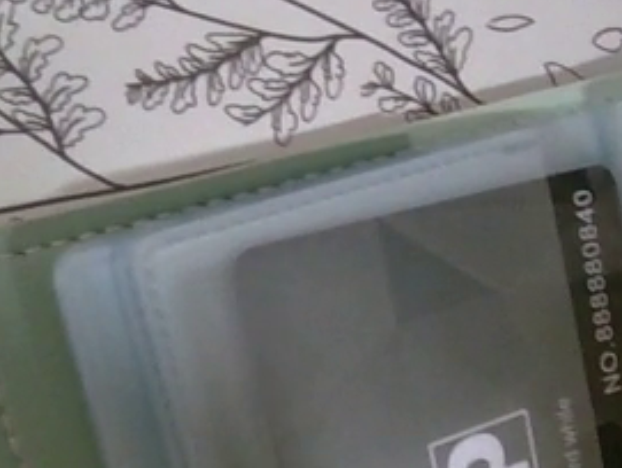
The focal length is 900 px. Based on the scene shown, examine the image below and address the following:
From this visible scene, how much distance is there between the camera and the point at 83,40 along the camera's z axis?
104 millimetres

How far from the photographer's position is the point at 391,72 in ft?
0.379

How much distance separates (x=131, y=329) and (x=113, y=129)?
23 millimetres

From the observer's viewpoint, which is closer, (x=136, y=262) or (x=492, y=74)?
(x=136, y=262)

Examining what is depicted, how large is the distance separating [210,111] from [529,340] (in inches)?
1.88

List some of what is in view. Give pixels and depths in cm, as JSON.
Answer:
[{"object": "dark grey card", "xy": [405, 333], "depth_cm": 10.5}, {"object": "card holder", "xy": [8, 416], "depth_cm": 9.8}]

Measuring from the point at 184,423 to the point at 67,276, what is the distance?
2.0cm

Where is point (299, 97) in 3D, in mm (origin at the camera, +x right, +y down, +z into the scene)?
(-1, -16, 112)

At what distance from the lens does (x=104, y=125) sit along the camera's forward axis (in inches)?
4.11

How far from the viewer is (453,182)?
109 mm

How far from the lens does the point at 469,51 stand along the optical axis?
119mm

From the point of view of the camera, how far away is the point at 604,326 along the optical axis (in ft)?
0.375

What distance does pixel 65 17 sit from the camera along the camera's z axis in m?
0.103

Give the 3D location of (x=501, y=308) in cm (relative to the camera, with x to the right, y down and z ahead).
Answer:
(2.4, 0.9, 10.9)

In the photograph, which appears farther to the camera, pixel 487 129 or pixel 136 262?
pixel 487 129

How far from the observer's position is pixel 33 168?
10.2cm
